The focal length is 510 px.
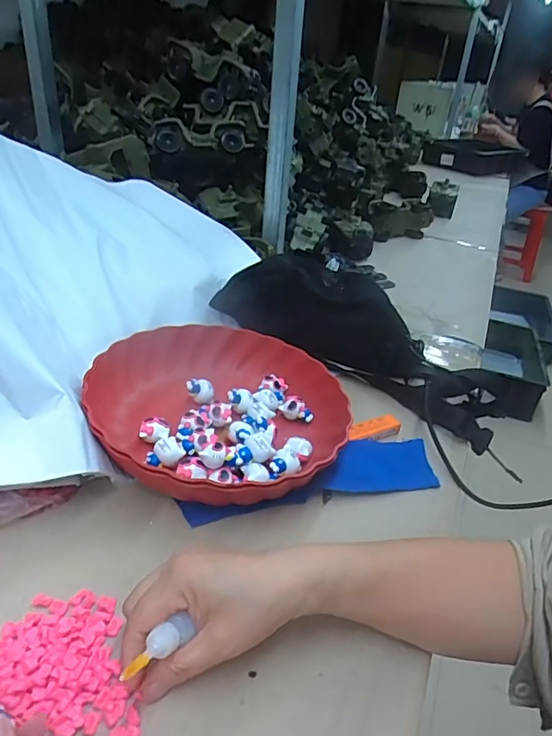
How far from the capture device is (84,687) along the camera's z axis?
0.30 meters

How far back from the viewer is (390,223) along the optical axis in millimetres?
1217

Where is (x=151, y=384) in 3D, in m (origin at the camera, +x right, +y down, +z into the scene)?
(-0.131, 0.018, 0.541)

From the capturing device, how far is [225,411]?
0.51 meters

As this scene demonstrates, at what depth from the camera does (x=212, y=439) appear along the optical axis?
46.4 centimetres

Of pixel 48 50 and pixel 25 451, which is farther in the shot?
pixel 48 50

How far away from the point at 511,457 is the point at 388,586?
1733 millimetres

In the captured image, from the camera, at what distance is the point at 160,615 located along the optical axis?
29.7cm

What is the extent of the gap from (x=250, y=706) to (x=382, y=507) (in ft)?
0.69

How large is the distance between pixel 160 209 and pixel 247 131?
352 mm

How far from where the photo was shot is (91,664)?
0.31 m

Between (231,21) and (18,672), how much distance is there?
3.811ft

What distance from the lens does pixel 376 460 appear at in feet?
1.65

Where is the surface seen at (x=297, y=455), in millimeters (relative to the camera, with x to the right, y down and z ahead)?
(20, 82, 472)

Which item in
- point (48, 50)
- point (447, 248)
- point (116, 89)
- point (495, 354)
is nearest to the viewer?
point (48, 50)

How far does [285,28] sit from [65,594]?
756 mm

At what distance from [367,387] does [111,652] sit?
40.2cm

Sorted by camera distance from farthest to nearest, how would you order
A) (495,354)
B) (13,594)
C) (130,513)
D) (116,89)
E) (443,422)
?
(495,354)
(116,89)
(443,422)
(130,513)
(13,594)

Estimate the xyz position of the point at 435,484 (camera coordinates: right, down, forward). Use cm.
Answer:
(15.5, 11.3, 48.9)

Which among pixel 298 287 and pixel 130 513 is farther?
pixel 298 287

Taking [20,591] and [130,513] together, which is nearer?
[20,591]

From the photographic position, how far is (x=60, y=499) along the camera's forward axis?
0.42 meters

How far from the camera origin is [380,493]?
46.8 centimetres
